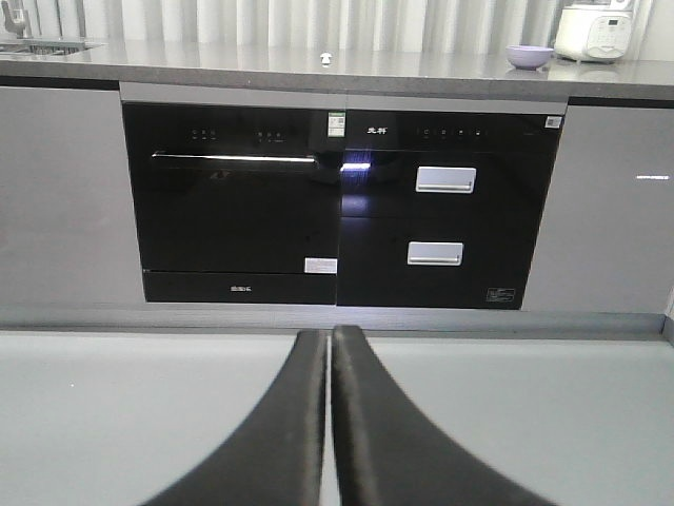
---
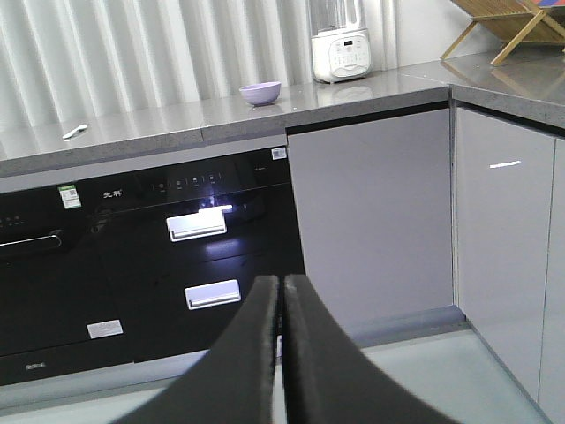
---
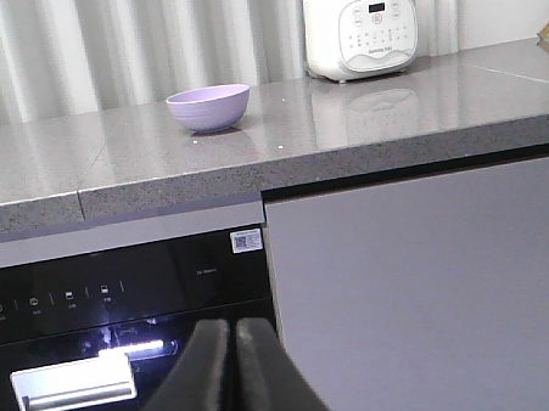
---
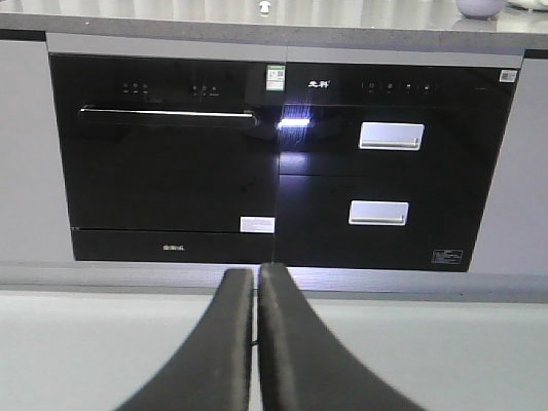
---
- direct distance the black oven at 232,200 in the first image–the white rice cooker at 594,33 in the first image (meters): 1.28
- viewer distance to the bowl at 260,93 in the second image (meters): 1.35
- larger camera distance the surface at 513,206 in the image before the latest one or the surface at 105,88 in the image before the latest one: surface at 105,88 in the image before the latest one
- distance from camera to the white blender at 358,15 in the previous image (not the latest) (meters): 1.15
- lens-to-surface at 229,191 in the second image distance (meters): 1.28
